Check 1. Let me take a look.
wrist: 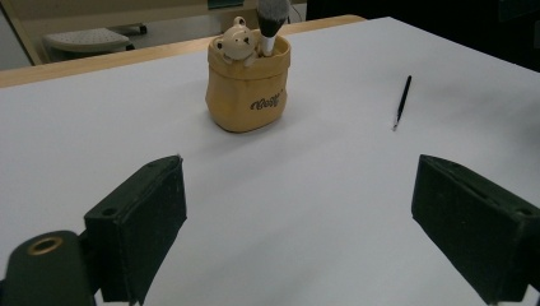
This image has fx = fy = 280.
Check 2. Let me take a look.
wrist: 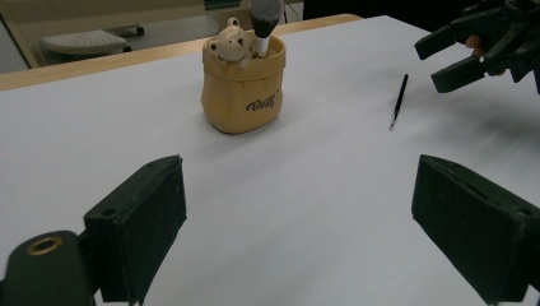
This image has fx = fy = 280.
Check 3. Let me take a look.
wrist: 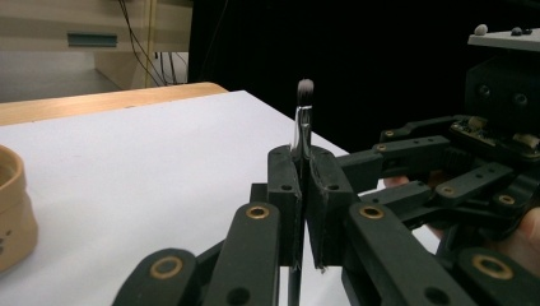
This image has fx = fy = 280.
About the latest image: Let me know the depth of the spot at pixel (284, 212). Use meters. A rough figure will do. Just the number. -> 0.08
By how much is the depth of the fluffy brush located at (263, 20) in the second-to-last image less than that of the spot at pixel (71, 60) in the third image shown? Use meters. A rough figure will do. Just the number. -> 1.72
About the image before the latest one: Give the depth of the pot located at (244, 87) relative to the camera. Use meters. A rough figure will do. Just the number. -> 0.25
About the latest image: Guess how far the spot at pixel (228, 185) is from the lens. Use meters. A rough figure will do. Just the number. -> 0.36
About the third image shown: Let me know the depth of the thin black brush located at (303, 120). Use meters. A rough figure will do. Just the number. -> 0.09
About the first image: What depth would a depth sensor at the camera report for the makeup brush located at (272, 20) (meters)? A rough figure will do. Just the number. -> 0.19
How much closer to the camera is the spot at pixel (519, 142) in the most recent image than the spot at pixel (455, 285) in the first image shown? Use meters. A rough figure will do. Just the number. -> 0.03
